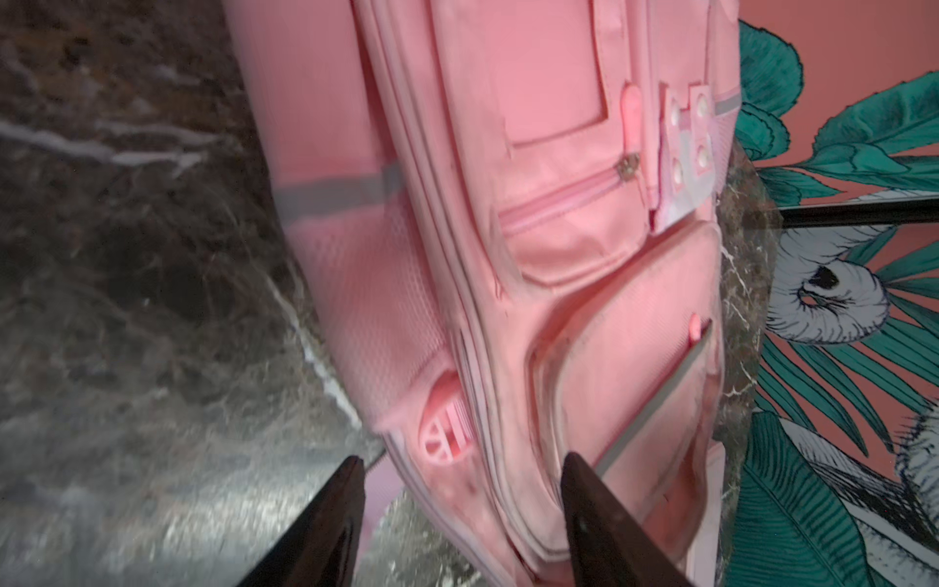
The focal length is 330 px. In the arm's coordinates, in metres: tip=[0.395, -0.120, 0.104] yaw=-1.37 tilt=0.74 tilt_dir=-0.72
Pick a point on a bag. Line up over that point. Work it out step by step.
Bag: pixel (507, 356)
Spot straight below the gripper: (351, 384)
Error right in the image ≈ 0.034 m
Error up in the image ≈ 0.024 m
Image right, in the arm's axes = (cos(yaw), sin(yaw)) = (cos(-1.37), sin(-1.37)) = (0.199, -0.980)
Image up, in the arm's axes = (-sin(yaw), cos(yaw)) = (0.980, 0.199)
Move = error right × image right + error up × image up = 0.034 × (0.199, -0.980) + 0.024 × (0.980, 0.199) = (0.030, -0.029) m
Goal = tip + move = (0.395, -0.120) + (0.030, -0.029) = (0.425, -0.149) m
Length of the move = √(0.030² + (-0.029)²) = 0.042 m
Lined up already (within 0.02 m)? 0.042 ≥ 0.02, so no
